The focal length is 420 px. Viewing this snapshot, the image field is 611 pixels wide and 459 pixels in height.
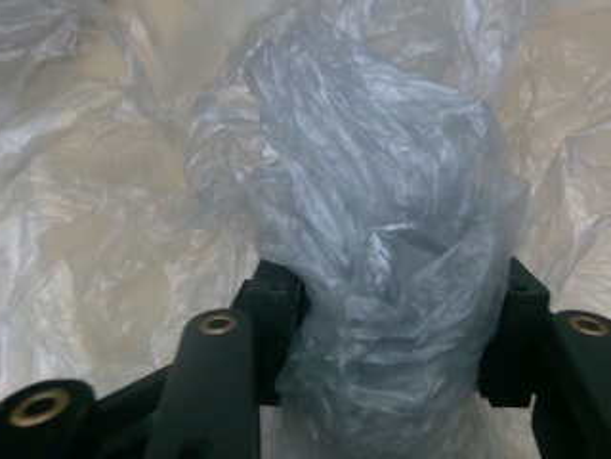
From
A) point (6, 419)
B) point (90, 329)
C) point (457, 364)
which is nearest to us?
point (6, 419)

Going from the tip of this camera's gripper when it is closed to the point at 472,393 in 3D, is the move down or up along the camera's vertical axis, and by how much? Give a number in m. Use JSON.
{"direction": "down", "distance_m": 0.029}

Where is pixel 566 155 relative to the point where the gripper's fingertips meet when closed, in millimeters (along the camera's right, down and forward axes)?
(91, -38, 54)

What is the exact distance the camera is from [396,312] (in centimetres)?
8.2

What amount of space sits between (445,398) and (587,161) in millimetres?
137

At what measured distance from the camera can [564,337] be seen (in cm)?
6.8

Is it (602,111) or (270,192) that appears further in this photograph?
(602,111)

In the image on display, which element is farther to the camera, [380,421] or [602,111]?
[602,111]

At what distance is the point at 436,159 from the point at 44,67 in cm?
20.5

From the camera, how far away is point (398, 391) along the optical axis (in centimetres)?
8.1

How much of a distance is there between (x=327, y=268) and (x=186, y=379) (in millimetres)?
36

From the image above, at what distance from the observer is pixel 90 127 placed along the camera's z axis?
0.202 meters

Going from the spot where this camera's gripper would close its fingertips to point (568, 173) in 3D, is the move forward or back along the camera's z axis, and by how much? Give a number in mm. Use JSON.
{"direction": "forward", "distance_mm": 51}

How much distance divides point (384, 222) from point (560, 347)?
0.039 meters

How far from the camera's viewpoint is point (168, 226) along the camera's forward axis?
0.187 m

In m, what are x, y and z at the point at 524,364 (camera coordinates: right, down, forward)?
(0.044, 0.027, 0.079)

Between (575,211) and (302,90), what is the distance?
0.123 meters

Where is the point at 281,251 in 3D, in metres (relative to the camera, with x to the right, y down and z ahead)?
(-0.005, 0.005, 0.091)

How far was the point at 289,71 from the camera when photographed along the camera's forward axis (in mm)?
107

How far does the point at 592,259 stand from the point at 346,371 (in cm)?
12.3

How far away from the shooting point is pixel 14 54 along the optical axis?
0.211 m

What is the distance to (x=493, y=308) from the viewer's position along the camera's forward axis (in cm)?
7.9

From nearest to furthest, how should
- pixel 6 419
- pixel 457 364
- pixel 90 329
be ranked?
1. pixel 6 419
2. pixel 457 364
3. pixel 90 329

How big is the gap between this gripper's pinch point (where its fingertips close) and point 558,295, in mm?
82

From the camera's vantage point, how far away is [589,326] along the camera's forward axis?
7.0 cm

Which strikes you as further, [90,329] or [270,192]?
[90,329]

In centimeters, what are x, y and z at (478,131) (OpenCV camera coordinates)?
(3.8, -2.1, 8.7)
